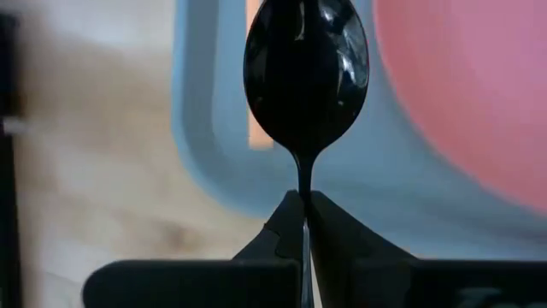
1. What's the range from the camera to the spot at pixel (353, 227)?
approx. 2.8 in
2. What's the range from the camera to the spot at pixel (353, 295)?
approx. 2.2 in
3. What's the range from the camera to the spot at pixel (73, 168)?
approx. 9.9 in
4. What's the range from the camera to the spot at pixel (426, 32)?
approx. 5.7 in
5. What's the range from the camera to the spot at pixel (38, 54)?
approx. 9.5 in
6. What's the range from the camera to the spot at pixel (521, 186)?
approx. 5.6 in
